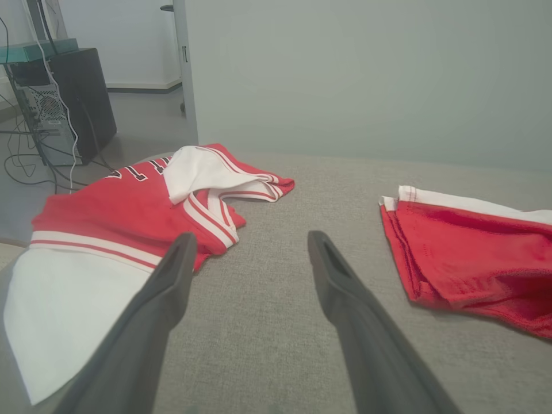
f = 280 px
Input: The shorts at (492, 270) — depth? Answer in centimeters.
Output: roughly 21.4 centimeters
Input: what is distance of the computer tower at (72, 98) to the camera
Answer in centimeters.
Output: roughly 106.9 centimeters
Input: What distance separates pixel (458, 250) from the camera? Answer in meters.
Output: roughly 0.254 meters
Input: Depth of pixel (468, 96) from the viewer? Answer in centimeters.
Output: roughly 64.5 centimeters
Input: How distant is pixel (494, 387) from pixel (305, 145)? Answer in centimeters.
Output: roughly 63.9 centimeters
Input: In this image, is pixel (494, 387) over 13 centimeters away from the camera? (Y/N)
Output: Y
